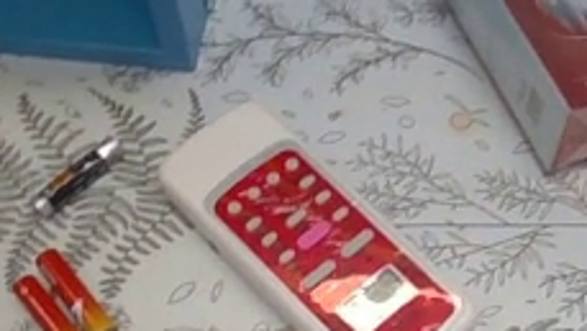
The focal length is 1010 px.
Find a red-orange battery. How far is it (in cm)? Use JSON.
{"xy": [88, 309], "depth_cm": 37.4}
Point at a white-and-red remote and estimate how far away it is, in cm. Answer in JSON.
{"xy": [367, 301], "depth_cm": 36.7}
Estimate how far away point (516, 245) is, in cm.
39.5
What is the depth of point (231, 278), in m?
0.390
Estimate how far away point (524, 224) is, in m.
0.399
